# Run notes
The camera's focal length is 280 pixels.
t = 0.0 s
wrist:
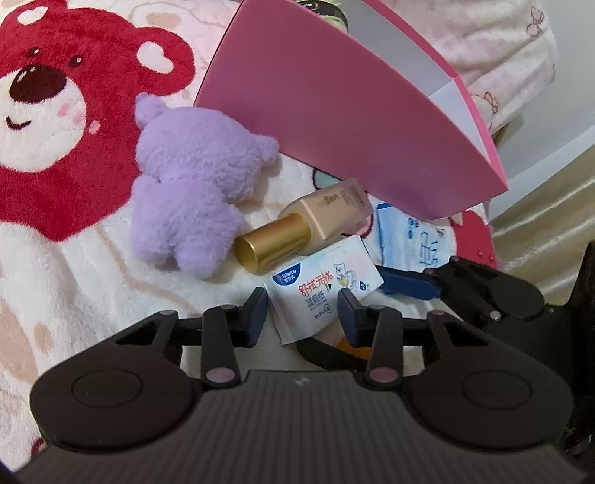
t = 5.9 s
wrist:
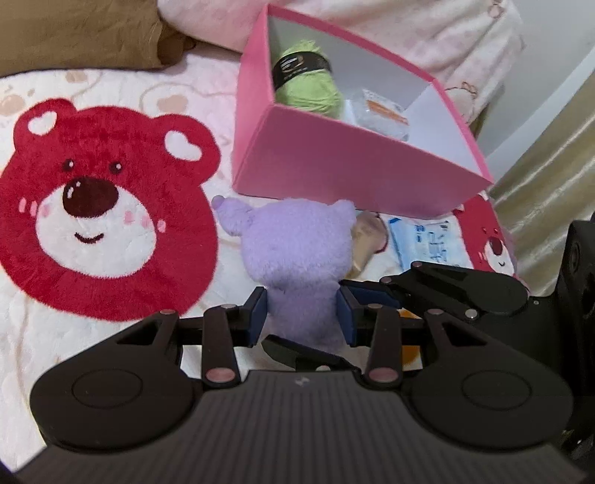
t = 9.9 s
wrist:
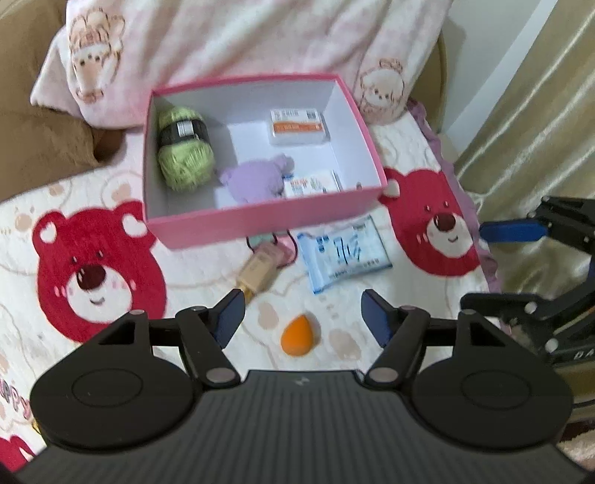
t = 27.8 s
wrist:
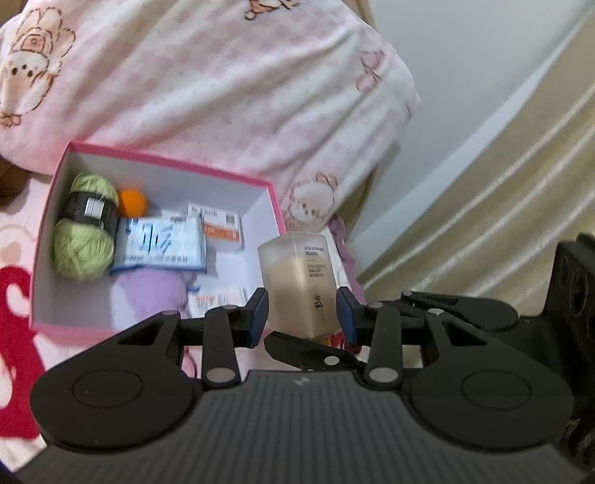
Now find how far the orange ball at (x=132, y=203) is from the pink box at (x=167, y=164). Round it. 0.07 metres
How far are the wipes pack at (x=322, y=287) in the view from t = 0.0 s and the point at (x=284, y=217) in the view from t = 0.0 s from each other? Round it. Estimated: 0.05 metres.
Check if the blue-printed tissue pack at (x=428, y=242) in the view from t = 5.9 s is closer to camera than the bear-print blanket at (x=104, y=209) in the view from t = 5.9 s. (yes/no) No
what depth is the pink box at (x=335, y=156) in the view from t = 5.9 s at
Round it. Roughly 0.21 metres from the viewpoint.
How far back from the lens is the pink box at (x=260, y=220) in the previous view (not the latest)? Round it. That's 0.33 metres.
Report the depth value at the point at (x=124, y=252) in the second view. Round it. Approximately 0.18 metres.
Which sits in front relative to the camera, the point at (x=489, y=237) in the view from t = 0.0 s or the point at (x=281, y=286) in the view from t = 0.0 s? The point at (x=281, y=286) in the view from t = 0.0 s, it seems.
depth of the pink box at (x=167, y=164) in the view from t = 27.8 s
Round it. About 0.30 metres.
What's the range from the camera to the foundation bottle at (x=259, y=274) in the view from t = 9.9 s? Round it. It's 0.35 metres away.
